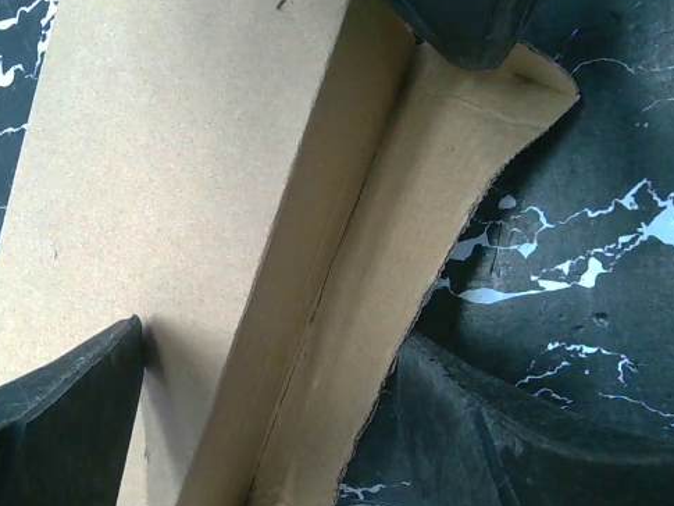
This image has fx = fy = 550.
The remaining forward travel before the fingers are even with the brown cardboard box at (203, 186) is 0.022 m.
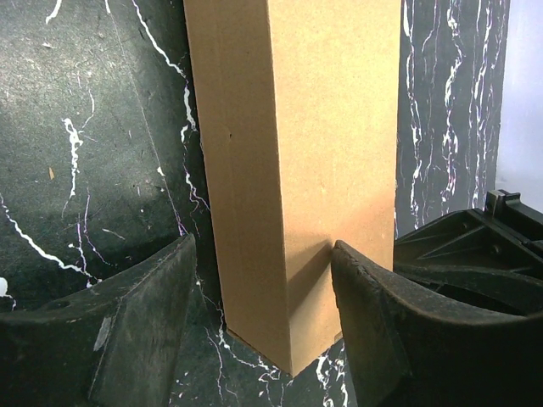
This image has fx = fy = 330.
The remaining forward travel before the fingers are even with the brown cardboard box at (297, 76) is 0.028 m.
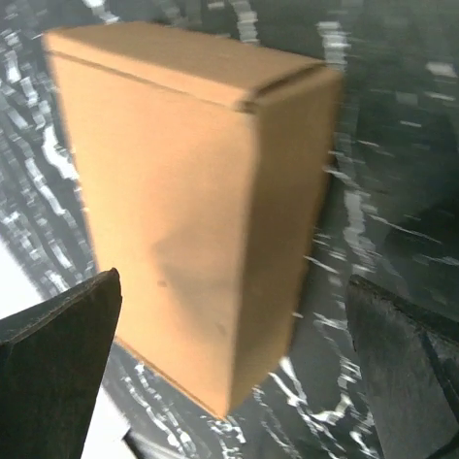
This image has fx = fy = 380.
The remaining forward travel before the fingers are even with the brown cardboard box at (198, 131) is 0.016 m.
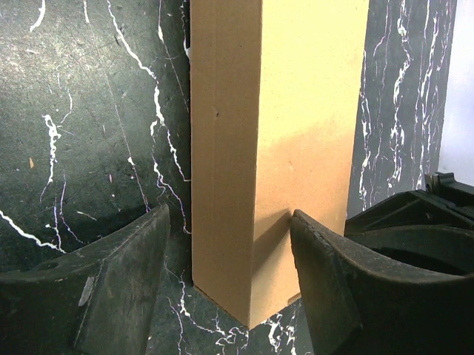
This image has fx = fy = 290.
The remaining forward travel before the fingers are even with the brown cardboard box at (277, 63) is 0.035 m.
